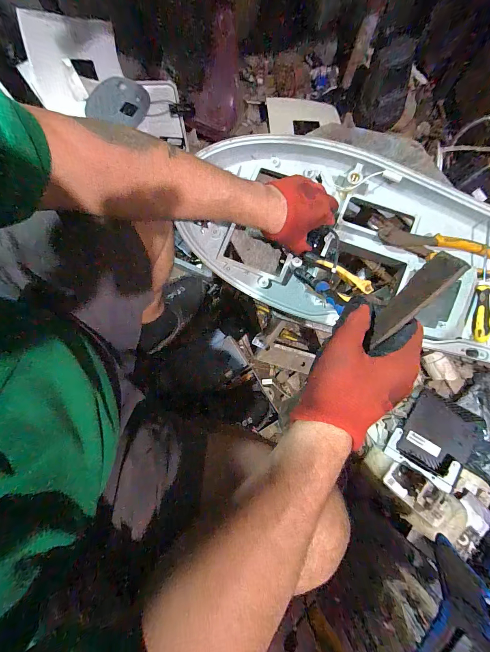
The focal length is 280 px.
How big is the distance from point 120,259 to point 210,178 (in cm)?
17.6

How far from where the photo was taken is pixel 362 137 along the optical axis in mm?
524

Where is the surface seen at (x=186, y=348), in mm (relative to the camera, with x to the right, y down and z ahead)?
(-160, 62, 762)

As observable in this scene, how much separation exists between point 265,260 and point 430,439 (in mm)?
640

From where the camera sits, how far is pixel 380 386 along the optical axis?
21.9 cm

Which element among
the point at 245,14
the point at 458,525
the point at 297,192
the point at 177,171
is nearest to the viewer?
the point at 177,171

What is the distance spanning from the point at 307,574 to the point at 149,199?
410 mm

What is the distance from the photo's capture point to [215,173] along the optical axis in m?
0.33

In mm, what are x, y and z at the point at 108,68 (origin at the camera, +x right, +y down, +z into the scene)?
(-374, -708, 759)

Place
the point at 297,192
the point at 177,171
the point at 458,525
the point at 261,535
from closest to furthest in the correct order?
the point at 261,535 → the point at 177,171 → the point at 297,192 → the point at 458,525

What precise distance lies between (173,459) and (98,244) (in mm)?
293

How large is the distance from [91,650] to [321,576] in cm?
19.1

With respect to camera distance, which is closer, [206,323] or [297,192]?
[297,192]

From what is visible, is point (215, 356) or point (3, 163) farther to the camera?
point (215, 356)

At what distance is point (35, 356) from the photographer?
10.08 inches

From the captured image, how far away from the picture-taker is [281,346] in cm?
78.0

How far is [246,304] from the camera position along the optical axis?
2.706ft

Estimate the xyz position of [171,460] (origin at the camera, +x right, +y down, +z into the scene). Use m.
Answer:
(-0.089, 0.164, 0.337)

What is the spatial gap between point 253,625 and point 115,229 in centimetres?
42.6

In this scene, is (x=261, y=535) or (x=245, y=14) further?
(x=245, y=14)

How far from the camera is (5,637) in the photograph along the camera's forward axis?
6.72 inches

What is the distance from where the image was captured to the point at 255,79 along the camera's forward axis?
3.380ft

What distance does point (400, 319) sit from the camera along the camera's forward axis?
0.24 m
